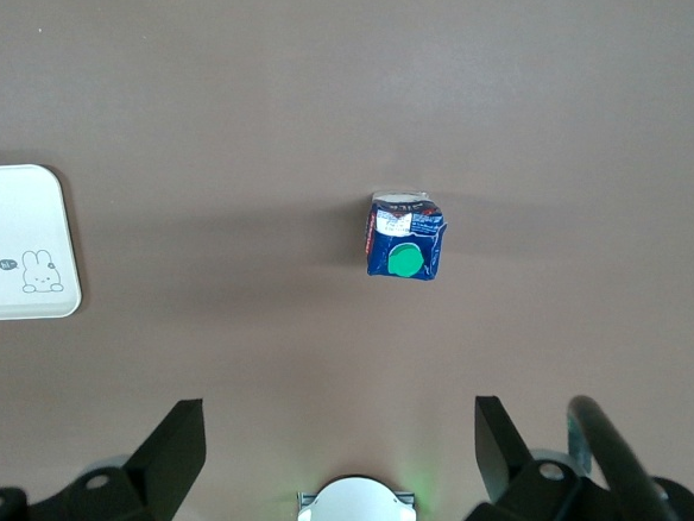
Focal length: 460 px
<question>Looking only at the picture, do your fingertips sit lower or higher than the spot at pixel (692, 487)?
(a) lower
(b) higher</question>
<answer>b</answer>
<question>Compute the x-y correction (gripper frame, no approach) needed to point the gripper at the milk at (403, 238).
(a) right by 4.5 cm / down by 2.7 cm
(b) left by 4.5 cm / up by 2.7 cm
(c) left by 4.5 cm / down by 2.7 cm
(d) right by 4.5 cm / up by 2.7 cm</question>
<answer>d</answer>
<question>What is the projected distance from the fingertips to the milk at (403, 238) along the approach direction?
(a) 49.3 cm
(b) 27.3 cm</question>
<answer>b</answer>
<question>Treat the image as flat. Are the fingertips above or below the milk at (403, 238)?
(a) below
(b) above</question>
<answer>a</answer>
